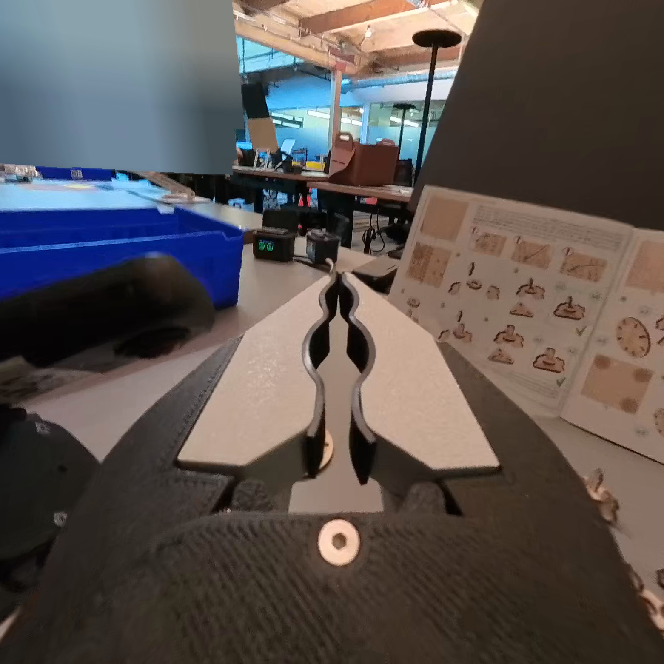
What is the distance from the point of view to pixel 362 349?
0.102 metres

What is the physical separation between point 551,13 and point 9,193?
1.377 meters

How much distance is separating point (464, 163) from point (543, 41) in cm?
13.9

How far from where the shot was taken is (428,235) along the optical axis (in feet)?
1.101

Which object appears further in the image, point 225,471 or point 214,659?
point 225,471

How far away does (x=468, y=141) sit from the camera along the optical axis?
0.364 m

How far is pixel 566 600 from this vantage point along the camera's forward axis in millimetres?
47

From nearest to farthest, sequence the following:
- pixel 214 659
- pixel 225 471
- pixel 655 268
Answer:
1. pixel 214 659
2. pixel 225 471
3. pixel 655 268

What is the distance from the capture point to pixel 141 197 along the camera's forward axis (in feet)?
3.752

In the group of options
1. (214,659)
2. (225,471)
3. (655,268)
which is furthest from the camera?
(655,268)

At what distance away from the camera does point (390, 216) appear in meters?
2.208

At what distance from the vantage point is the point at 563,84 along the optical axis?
12.31 inches

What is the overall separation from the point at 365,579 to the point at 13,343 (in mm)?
117

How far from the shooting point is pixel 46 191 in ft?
3.607

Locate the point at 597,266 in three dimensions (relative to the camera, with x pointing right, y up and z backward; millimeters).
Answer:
(221, 57, -274)

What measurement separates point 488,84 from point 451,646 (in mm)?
472

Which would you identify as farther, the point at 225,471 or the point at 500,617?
the point at 225,471

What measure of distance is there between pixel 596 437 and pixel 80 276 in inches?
14.06

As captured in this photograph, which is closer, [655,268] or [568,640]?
[568,640]

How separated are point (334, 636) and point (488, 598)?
0.020 metres

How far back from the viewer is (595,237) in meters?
0.271

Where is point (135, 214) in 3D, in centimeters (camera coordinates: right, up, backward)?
(-29.0, 17.8, -50.4)

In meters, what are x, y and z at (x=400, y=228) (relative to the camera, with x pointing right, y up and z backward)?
(0.528, 0.796, -2.509)
